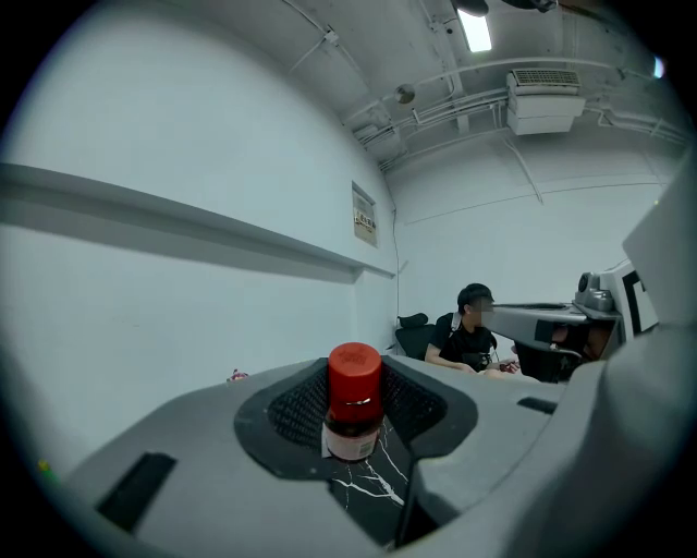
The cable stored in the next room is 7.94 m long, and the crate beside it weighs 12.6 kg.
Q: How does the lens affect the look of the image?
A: The wide fisheye lens bends straight lines, and the corners of the image are dark.
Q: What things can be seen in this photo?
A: There is a small bottle with a red cap, a grey and black gripper, a seated person in a black shirt, a dark chair, white walls, and a ceiling with pipes and a light.
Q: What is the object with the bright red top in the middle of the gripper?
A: It is a small bottle with a red cap and a pale label.
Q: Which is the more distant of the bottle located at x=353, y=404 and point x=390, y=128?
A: Point x=390, y=128.
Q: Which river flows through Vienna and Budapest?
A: The Danube
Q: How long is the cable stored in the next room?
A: The cable is 7.94 m long.
